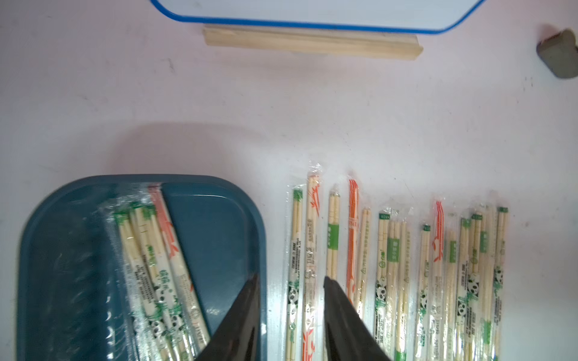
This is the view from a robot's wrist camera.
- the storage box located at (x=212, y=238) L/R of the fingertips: left
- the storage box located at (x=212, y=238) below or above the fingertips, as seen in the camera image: above
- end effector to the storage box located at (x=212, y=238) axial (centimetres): 10
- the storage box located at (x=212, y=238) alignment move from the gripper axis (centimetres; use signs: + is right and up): (-8, -6)
